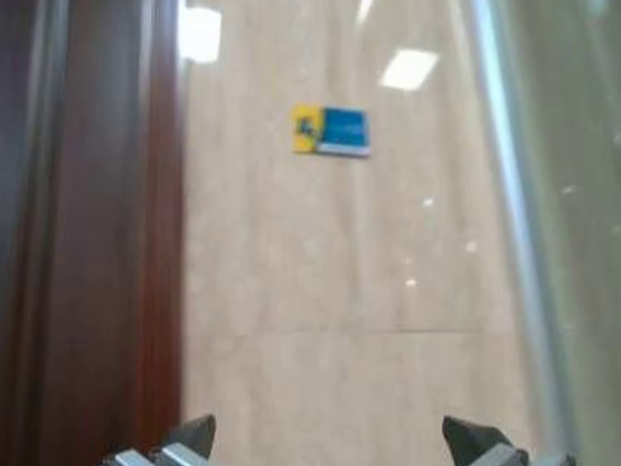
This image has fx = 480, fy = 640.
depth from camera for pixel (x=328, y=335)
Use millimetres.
626 mm
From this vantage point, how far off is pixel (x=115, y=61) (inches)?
30.8 in
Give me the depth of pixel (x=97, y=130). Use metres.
0.740 m
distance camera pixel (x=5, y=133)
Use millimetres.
707 mm
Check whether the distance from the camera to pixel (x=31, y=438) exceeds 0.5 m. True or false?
True
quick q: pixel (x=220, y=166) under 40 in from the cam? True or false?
True
